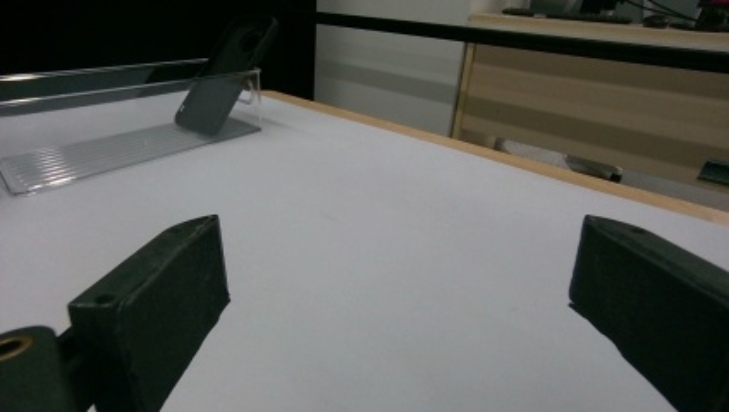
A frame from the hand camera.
Could you estimate how far point (490, 278) is from the camera?
~24.3 cm.
How far away does point (312, 249) sit from the point where this was shot?
~26.1 cm.
How much farther than point (318, 321) is point (368, 155) from the camera?
~21.5 cm.
